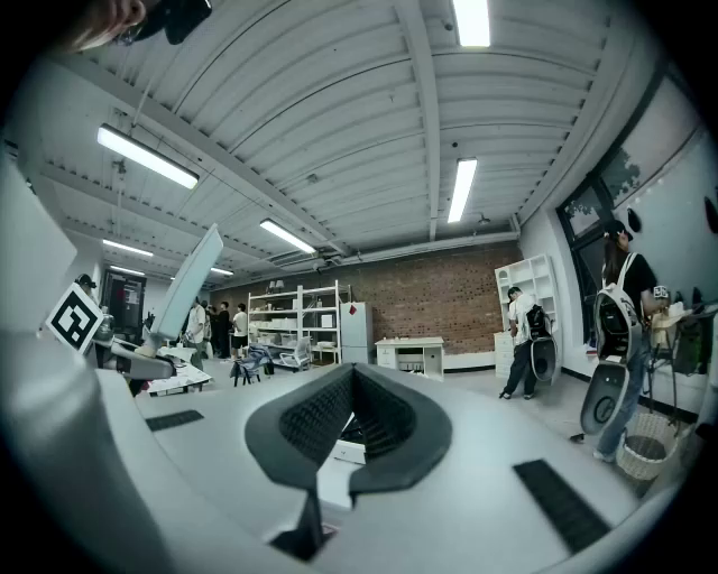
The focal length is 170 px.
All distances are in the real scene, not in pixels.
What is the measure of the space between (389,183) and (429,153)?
72.0cm

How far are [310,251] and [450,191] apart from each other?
260.8cm

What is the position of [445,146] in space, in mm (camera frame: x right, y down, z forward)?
(1002, -1510, 1447)

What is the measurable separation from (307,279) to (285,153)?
340.2 centimetres

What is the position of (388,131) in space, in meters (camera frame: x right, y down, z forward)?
(0.331, -1.495, 1.338)

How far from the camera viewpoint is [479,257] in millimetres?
3101

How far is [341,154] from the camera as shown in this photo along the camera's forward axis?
5.265ft

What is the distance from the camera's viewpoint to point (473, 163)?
1250 mm

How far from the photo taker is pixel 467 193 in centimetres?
167.2

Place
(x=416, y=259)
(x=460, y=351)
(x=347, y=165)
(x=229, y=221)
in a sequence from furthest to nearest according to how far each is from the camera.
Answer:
(x=416, y=259), (x=460, y=351), (x=229, y=221), (x=347, y=165)

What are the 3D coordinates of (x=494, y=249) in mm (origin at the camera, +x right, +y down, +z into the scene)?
(2963, -707, 3003)

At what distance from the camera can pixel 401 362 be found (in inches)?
122.64

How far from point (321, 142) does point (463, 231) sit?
3316 millimetres

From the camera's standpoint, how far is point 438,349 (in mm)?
2751

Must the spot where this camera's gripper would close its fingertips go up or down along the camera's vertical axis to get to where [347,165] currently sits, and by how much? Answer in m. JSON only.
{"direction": "up", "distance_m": 1.432}

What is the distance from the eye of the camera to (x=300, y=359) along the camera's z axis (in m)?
3.052

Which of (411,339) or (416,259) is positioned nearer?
(411,339)

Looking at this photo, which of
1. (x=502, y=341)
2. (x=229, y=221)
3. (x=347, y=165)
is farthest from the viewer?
(x=229, y=221)

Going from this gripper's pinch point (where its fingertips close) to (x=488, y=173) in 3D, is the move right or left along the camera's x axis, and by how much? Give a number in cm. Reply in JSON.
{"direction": "right", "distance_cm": 182.5}

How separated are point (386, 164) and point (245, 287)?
18.037 ft

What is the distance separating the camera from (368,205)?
254.2 cm

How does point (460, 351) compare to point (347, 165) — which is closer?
point (347, 165)

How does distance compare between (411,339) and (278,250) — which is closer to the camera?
(411,339)

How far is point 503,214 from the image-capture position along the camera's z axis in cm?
261.4

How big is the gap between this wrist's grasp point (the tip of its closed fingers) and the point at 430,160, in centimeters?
206.2

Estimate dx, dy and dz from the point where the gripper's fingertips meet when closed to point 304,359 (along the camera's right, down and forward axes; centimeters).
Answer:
(-102.0, 150.5, 308.4)

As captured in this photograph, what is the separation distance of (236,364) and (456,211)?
12.280ft
